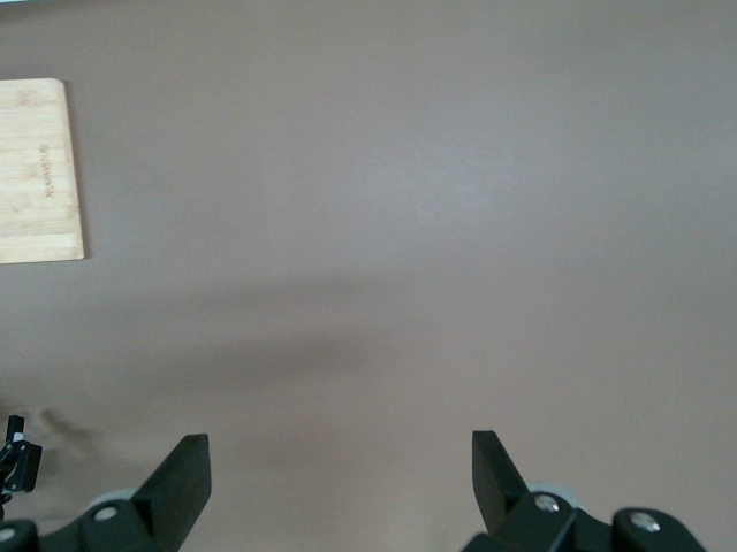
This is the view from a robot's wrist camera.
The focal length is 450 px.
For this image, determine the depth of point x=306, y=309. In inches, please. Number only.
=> 24.6
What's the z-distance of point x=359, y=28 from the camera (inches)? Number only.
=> 23.0
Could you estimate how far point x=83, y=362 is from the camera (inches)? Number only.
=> 25.0
